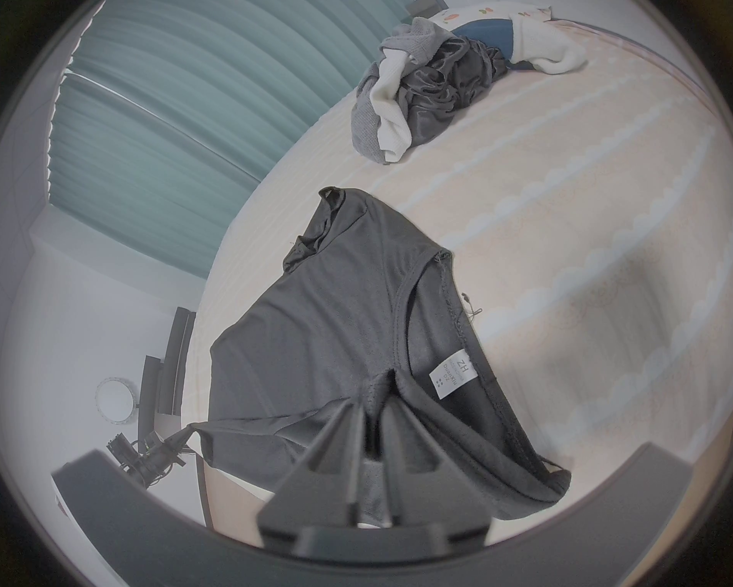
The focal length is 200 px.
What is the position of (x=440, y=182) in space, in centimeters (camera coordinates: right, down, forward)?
(7.9, -11.8, 18.9)

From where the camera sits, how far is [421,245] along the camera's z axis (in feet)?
0.535

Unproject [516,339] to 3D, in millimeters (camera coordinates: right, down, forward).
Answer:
(95, 29, 107)

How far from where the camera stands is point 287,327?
260 millimetres

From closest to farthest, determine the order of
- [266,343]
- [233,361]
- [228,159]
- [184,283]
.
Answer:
[266,343] → [233,361] → [228,159] → [184,283]

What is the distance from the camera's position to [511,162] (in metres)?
0.144

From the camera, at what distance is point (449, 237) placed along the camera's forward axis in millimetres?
162

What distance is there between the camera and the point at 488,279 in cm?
13.1

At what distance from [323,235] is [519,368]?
0.271 metres

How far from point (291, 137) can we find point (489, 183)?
61.84 inches

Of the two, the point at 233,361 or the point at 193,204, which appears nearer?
the point at 233,361

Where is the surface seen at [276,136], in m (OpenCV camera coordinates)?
(-0.645, -1.123, 1.125)

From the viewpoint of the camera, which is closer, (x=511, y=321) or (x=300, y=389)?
(x=511, y=321)

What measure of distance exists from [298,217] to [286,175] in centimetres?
44.1

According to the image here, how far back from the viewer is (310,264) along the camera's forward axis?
0.897 ft

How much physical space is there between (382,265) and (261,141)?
161.7 cm

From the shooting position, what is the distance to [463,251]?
5.93 inches

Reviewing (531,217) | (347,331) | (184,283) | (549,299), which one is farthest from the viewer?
(184,283)

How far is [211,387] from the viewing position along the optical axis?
39.9 cm

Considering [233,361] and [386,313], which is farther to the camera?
[233,361]

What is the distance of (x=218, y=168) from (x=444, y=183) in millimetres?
1825

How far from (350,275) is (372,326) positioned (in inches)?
2.73

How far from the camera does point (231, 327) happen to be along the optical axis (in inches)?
15.54
